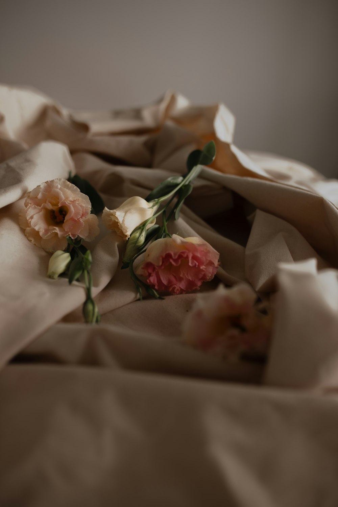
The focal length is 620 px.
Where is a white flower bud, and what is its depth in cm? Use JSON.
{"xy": [128, 216], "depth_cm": 52.4}
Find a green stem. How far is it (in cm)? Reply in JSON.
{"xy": [180, 184], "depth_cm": 59.3}
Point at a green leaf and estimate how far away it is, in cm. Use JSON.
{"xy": [89, 192], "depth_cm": 62.2}
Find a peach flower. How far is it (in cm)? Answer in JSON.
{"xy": [227, 323], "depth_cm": 42.5}
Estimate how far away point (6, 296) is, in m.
0.473
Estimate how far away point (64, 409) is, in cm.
39.6
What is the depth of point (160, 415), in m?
0.392
